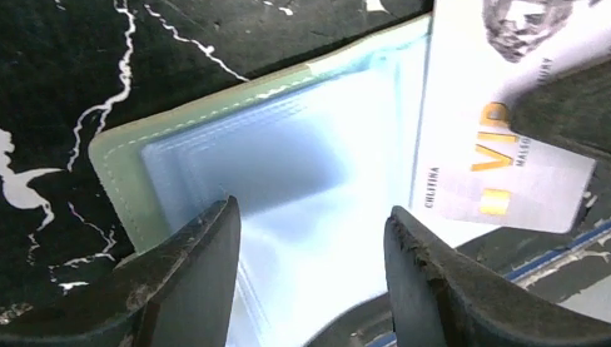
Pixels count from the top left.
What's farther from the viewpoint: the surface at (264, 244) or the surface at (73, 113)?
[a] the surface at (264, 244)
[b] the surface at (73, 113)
a
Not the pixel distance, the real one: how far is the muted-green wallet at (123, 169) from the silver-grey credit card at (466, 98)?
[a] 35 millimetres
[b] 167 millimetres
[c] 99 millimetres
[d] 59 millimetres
c
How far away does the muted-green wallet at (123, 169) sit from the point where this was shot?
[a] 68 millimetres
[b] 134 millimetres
b
